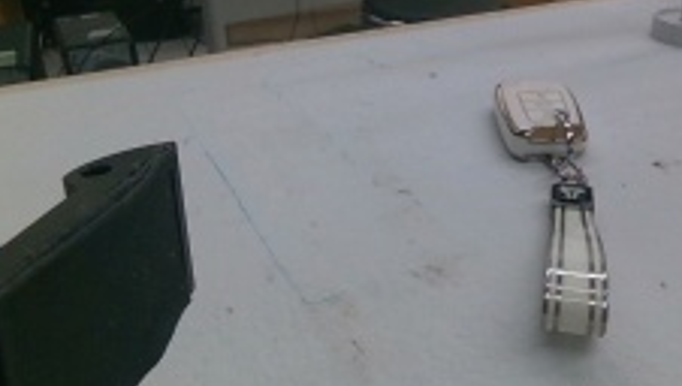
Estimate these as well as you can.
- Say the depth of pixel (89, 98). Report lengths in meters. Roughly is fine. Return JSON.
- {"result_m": 0.38}
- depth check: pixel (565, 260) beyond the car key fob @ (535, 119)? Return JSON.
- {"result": false}
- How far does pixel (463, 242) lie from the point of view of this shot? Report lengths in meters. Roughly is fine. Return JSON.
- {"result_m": 0.24}
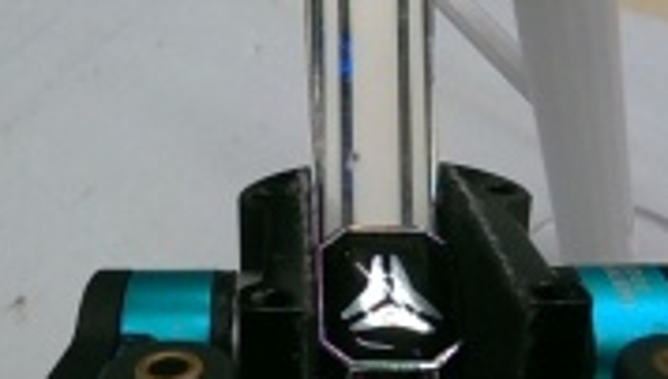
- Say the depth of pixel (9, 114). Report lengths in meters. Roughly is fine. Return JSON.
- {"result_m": 0.41}
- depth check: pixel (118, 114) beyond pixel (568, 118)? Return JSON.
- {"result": true}
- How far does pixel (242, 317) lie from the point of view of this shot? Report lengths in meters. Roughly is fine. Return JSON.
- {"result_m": 0.08}
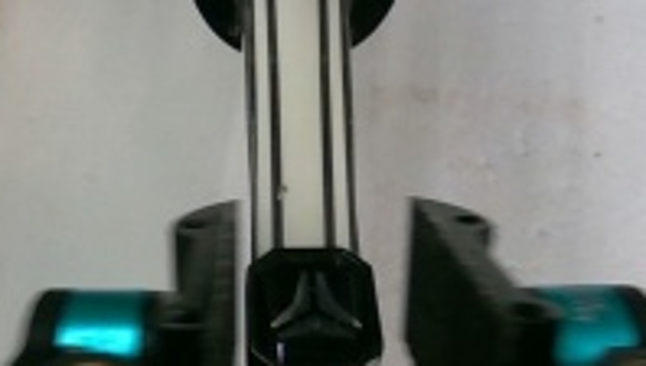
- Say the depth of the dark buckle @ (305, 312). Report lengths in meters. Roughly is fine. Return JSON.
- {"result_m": 0.09}
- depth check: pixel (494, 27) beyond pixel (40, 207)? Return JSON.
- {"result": true}
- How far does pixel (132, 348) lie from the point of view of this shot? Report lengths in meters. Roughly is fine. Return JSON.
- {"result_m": 0.08}
